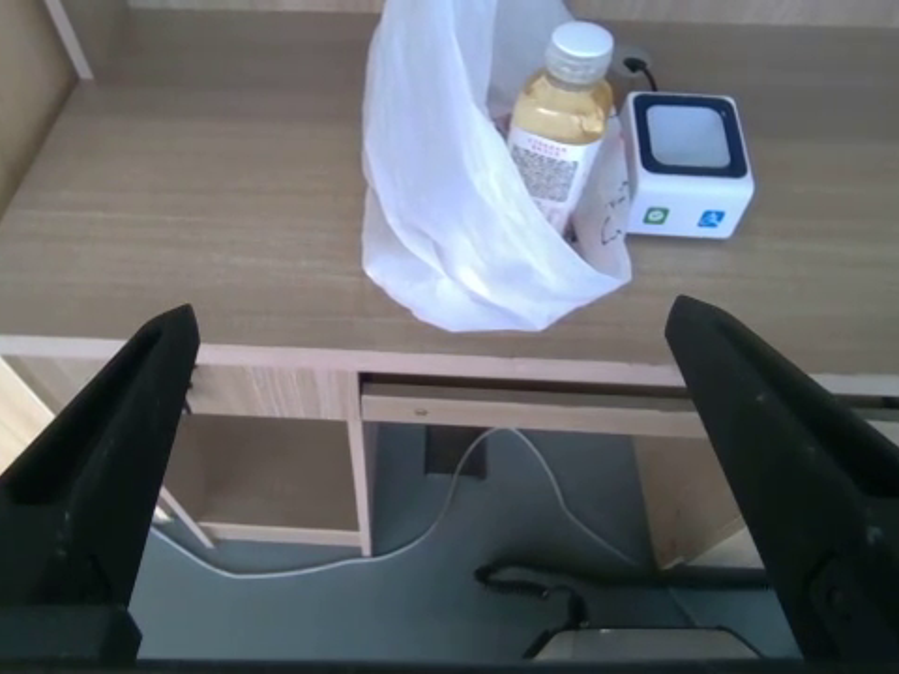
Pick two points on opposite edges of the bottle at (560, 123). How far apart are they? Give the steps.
True span ≈ 5.7 cm
Opposite edges: (516, 107), (601, 138)
Apparent span = sqrt((601 - 516)^2 + (138 - 107)^2) = 90 px
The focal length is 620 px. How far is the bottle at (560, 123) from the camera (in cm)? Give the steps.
Distance from the camera = focal length * true span / apparent span = 620 * 5.7 / 90 = 39.3 cm
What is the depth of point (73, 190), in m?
0.539
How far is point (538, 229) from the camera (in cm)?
35.8
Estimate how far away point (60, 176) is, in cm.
54.8
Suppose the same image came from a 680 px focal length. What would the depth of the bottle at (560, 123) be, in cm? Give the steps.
Distance from the camera = focal length * true span / apparent span = 680 * 5.7 / 90 = 43.1 cm
